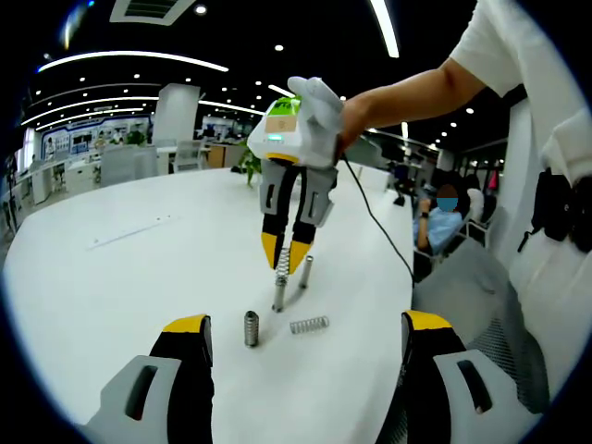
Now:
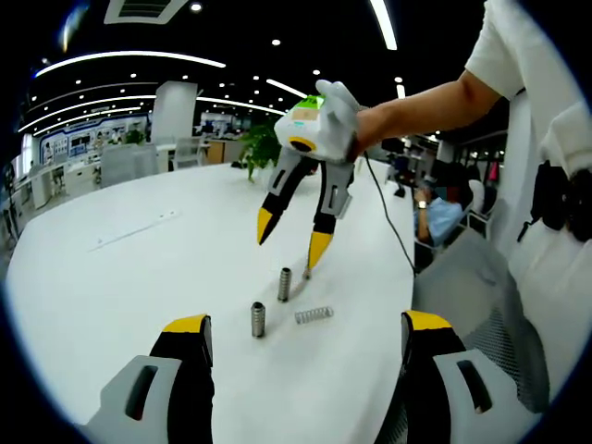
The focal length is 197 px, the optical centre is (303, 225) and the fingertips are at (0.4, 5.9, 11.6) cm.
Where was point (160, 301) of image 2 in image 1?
[155, 304]
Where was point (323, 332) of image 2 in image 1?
[319, 341]
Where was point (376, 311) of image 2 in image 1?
[372, 320]
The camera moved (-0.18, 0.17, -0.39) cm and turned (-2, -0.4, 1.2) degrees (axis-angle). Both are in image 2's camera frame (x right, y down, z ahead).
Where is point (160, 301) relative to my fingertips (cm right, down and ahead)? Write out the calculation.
Match in image 1: (155, 304)
Lens distortion: too large to triangulate
Depth ≈ 21.8 cm
Right of the camera ≈ -21.3 cm
Down from the camera ≈ 11.3 cm
Offset = (right, down, depth) − fingertips = (-21.3, 11.3, 21.8) − (0.4, 5.9, 11.6) = (-21.7, 5.4, 10.2) cm
Between the fingers? no
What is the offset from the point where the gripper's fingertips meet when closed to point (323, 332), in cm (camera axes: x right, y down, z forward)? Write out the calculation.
Match in image 1: (319, 341)
Lens distortion: too large to triangulate
Depth ≈ 23.6 cm
Right of the camera ≈ 2.7 cm
Down from the camera ≈ 14.4 cm
Offset = (right, down, depth) − fingertips = (2.7, 14.4, 23.6) − (0.4, 5.9, 11.6) = (2.3, 8.5, 12.0) cm
Between the fingers? no
